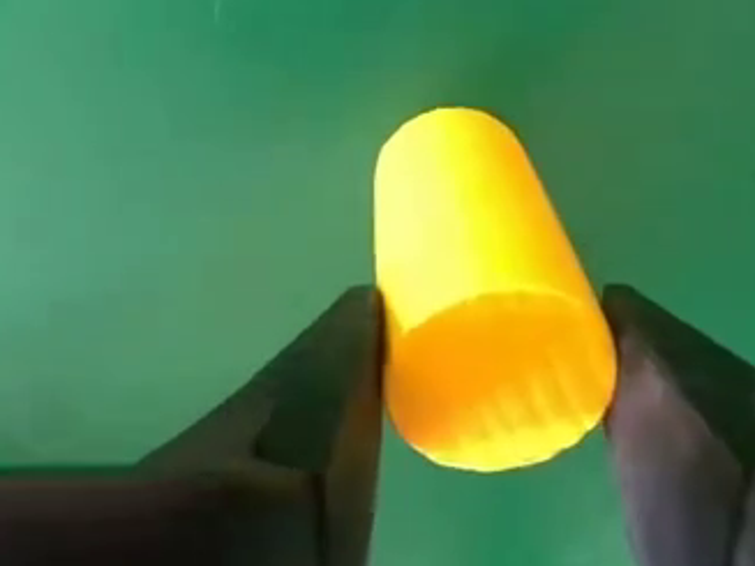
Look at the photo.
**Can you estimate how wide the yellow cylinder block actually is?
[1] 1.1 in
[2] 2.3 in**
1

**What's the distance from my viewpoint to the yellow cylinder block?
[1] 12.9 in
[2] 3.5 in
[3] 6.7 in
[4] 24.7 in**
2

